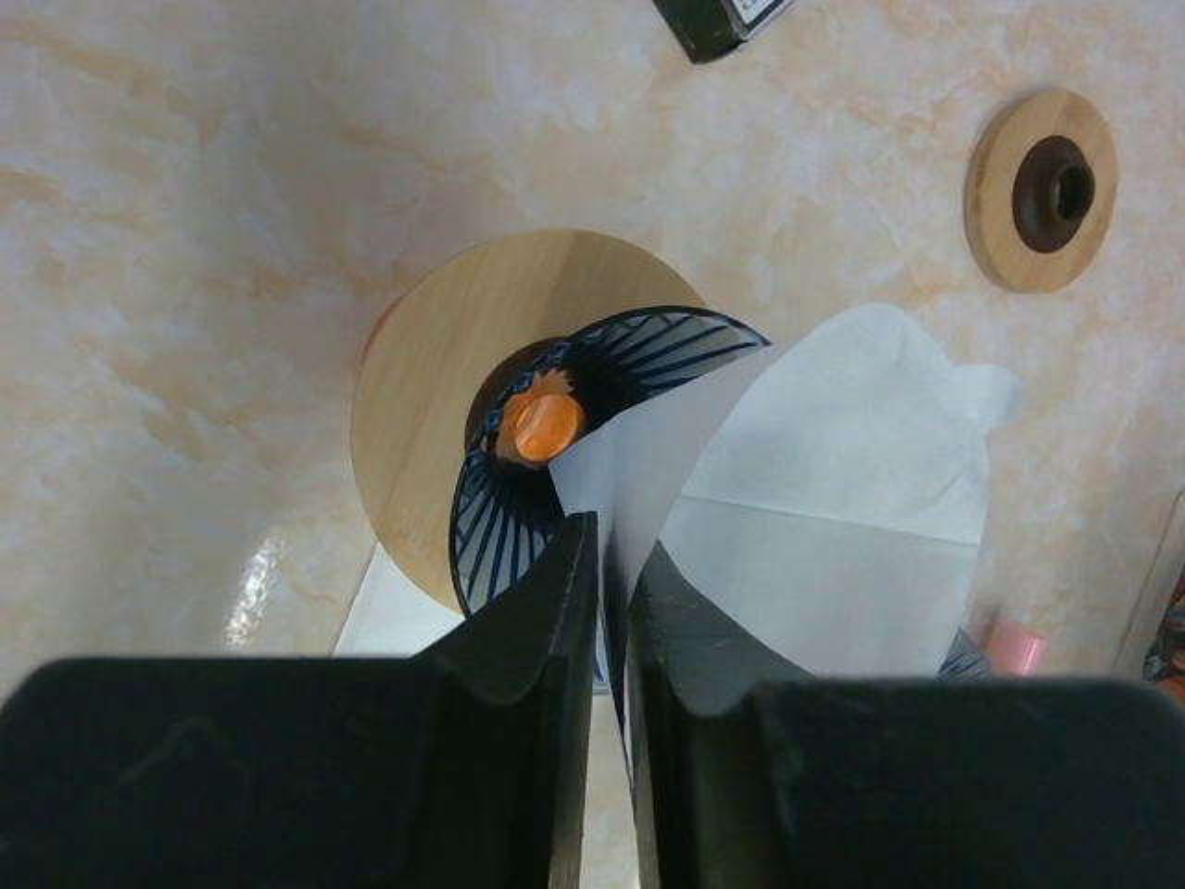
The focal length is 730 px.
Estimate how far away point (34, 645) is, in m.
0.294
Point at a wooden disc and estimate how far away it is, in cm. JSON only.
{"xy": [1043, 176], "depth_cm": 43.1}
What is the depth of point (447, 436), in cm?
19.7
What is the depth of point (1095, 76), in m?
0.454
